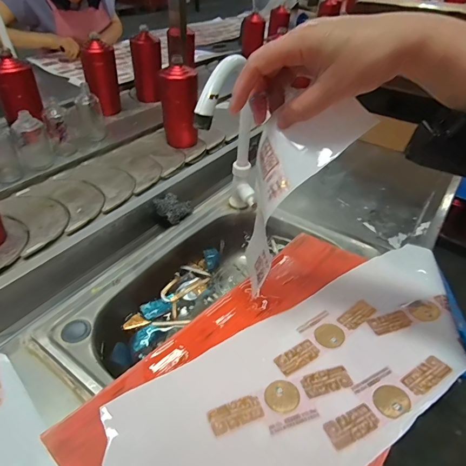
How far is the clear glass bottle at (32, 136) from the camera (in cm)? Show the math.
Edge pixels: (23, 110), (40, 170)
Real span ≈ 12.7 cm
Span in the image = √((40 − 23)² + (170 − 110)²) = 62 px
Focal length ≈ 360 px
Distance = focal length × real span ÷ span in the image = 360 × 12.7 ÷ 62 = 73.7 cm
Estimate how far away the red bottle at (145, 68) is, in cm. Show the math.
Edge pixels: (143, 26), (151, 102)
Real span ≈ 22.0 cm
Span in the image = √((151 − 143)² + (102 − 26)²) = 76 px
Distance = focal length × real span ÷ span in the image = 360 × 22.0 ÷ 76 = 104.2 cm
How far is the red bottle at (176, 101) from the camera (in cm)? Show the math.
Edge pixels: (178, 55), (179, 148)
Real span ≈ 21.4 cm
Span in the image = √((179 − 178)² + (148 − 55)²) = 93 px
Distance = focal length × real span ÷ span in the image = 360 × 21.4 ÷ 93 = 82.8 cm
